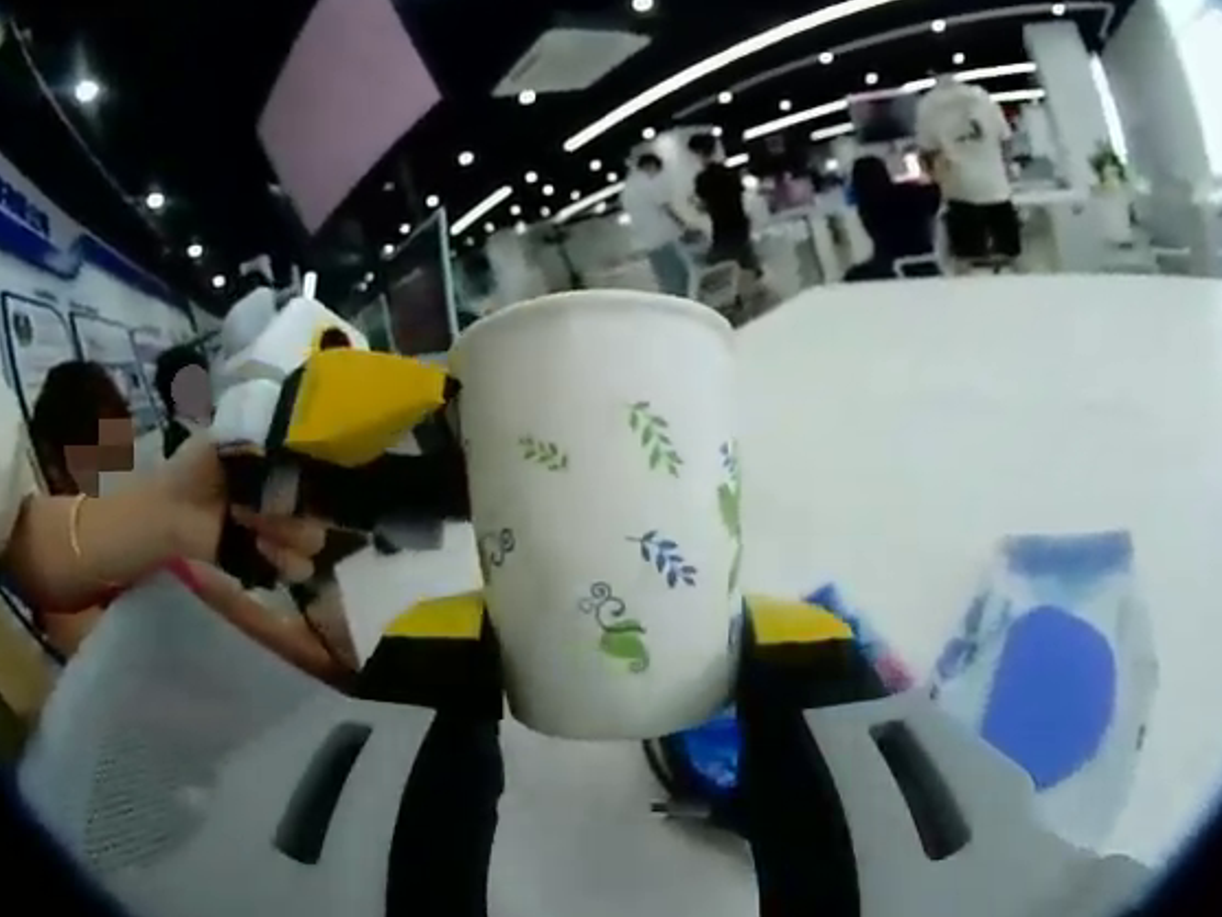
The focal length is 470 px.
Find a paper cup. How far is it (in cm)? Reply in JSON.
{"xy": [597, 420], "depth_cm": 7.8}
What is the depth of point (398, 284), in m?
0.816
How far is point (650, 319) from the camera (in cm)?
8.1
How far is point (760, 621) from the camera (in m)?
0.089
